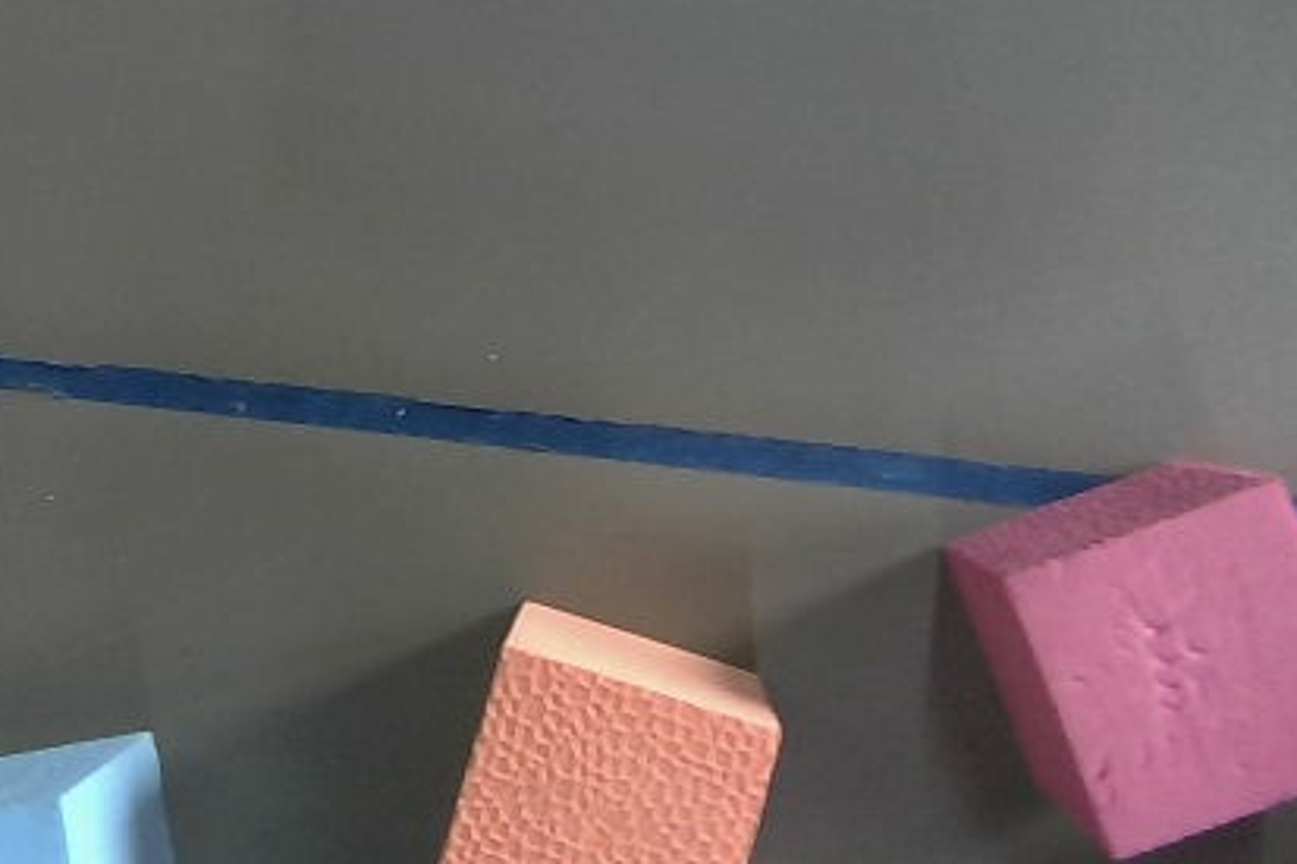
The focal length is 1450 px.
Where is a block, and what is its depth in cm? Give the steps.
Position in the image: (626, 749)
Edges: (468, 763), (748, 845)
Size in the image = √((748 - 468)² + (845 - 763)²) = 292 px
Actual size ≈ 6.0 cm
Depth = focal length · actual size / size in the image = 1450 · 6.0 / 292 = 29.8 cm
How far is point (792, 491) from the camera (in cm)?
36.0
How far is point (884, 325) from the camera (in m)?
0.360
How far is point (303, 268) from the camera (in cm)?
37.4
